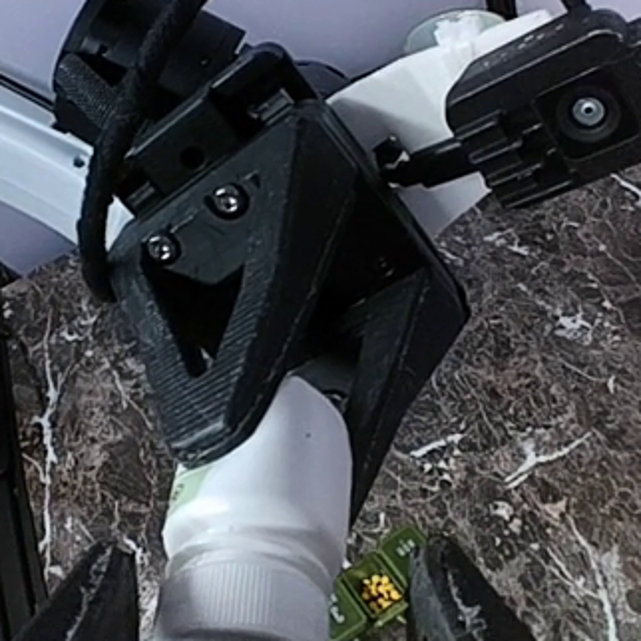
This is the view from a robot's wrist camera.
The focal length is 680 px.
1. In the image from the wrist camera, what shift lines the gripper up on the white bottle at 251,546 (inches)? Digits only. Use signs: + is right and up.
[-0.1, 0.3]
2. what depth is the white bottle at 251,546 at
[inches] Digits only.
3.5
